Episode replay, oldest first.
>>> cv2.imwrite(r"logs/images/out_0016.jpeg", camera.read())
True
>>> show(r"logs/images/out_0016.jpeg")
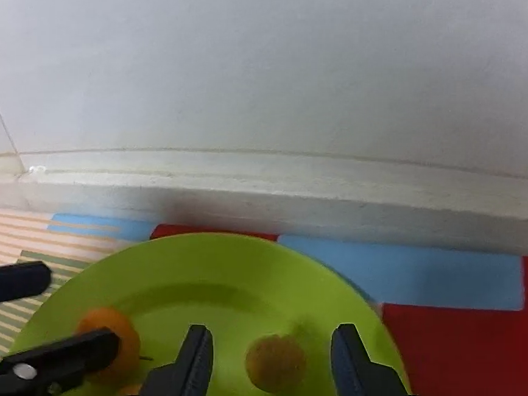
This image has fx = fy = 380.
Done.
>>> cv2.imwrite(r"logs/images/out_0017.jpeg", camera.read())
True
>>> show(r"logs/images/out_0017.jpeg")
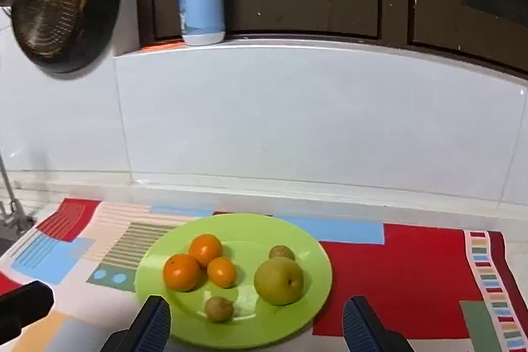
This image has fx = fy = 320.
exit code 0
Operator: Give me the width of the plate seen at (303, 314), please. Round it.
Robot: About 22 centimetres, judging by the image.
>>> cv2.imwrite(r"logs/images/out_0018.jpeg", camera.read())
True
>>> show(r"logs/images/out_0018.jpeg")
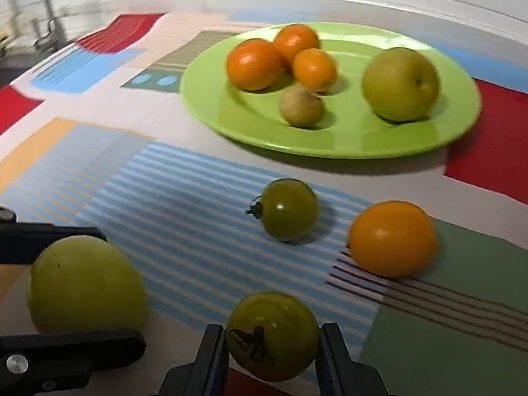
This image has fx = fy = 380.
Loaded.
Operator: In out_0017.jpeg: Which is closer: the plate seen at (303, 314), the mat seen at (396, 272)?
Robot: The plate.
